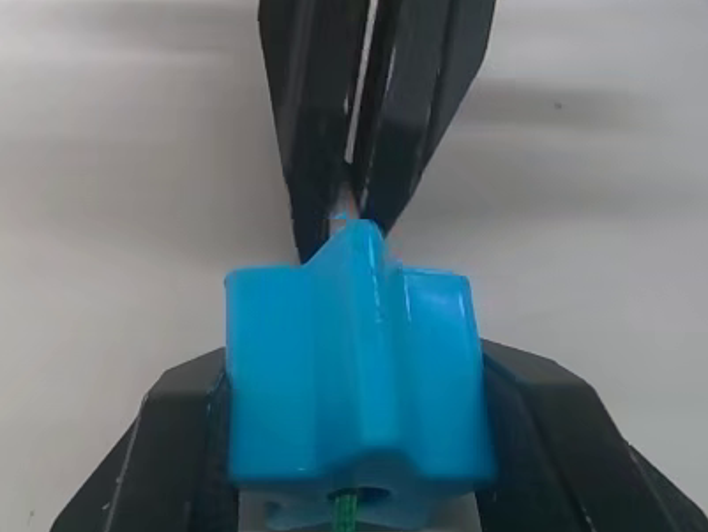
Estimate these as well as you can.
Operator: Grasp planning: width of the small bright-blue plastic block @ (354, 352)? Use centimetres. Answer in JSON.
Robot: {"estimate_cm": 3.0}
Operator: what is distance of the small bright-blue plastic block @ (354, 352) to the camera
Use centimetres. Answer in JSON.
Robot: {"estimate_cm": 7.8}
